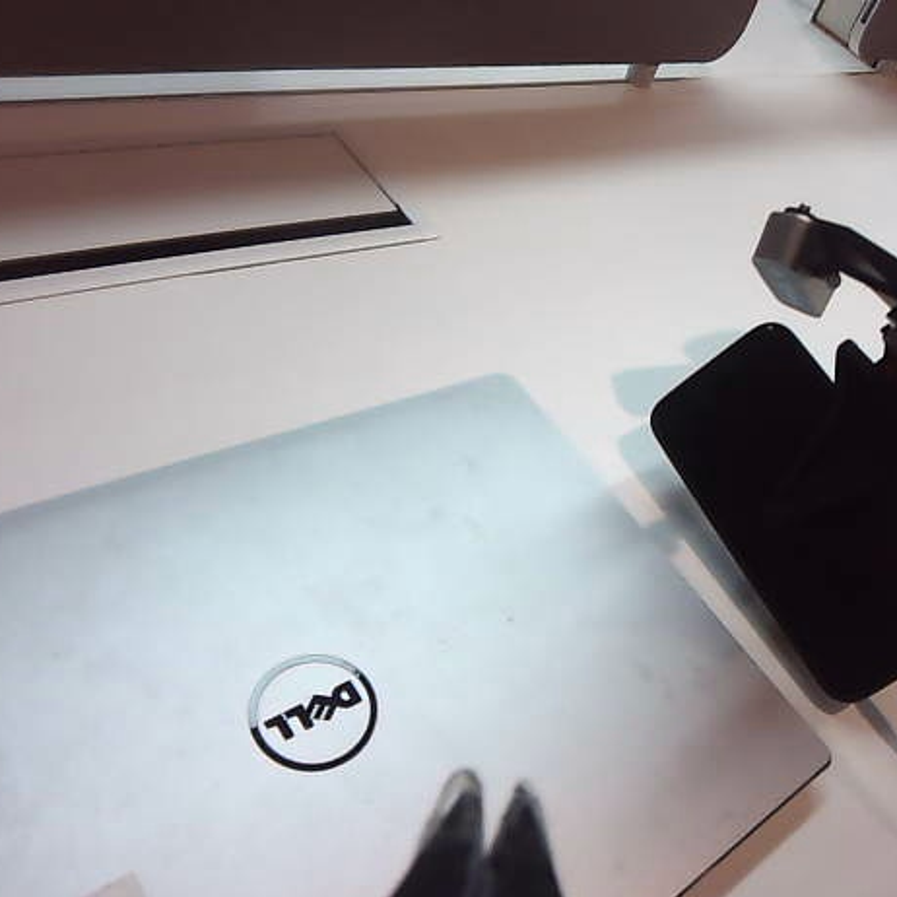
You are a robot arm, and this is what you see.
width of the Dell logo at (313, 723) in scene: 1.6 inches
true distance the silver laptop at (226, 664) to the Dell logo at (313, 723): 1.4 inches
lens-to-silver laptop distance: 11.4 inches
